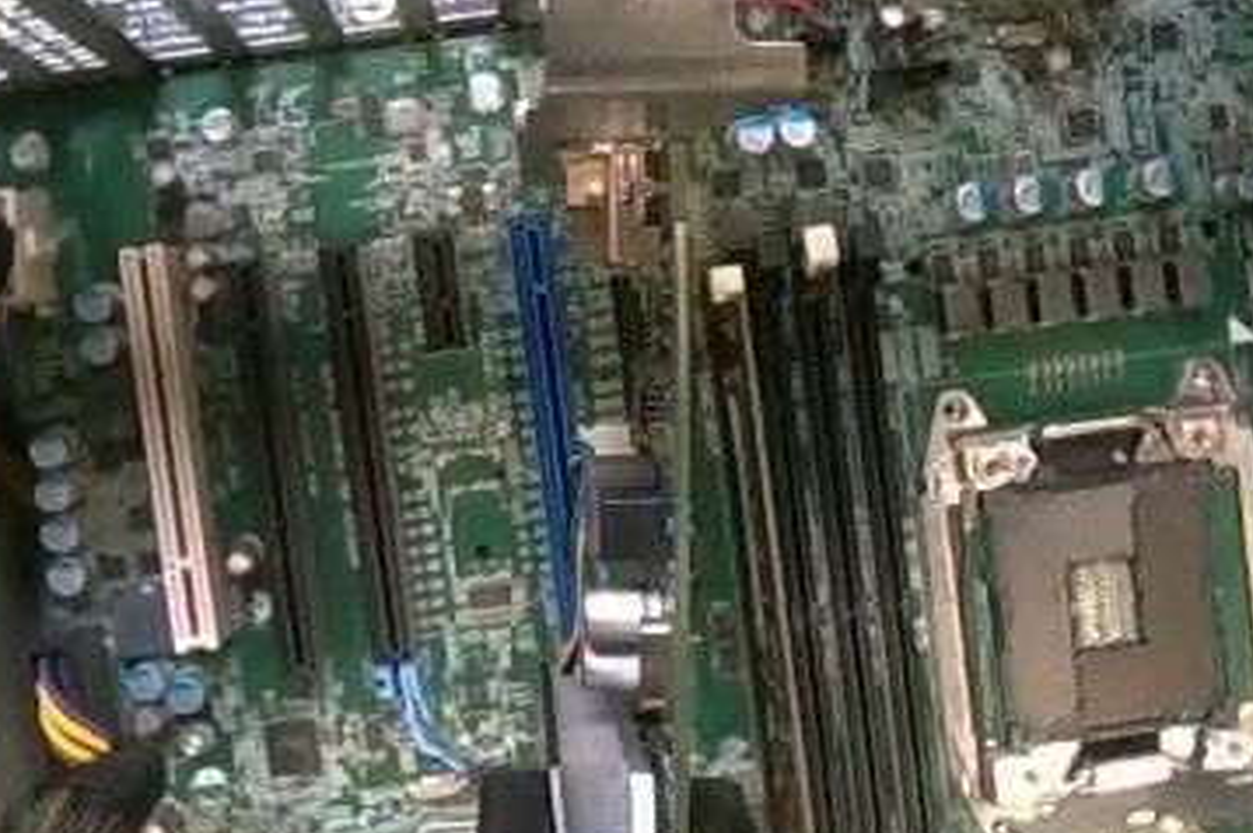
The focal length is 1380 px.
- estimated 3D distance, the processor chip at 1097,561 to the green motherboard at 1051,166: 87 mm.
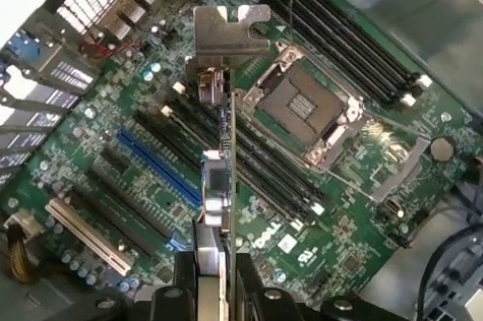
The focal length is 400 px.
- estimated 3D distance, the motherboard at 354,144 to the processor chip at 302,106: 54 mm.
